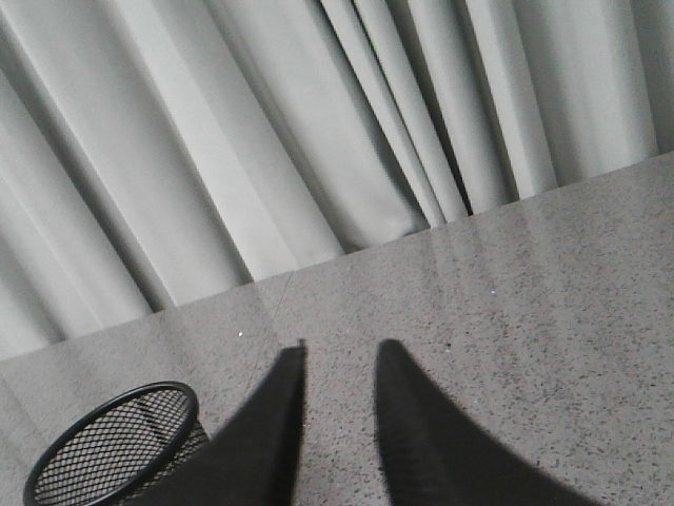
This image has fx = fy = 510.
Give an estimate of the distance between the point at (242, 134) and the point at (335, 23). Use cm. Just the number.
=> 17
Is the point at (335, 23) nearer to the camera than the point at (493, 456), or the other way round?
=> point at (493, 456)
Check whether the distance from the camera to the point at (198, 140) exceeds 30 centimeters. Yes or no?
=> Yes.
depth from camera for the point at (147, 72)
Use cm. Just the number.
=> 63
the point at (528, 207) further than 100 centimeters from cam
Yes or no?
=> No.
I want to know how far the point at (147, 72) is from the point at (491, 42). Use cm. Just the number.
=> 41
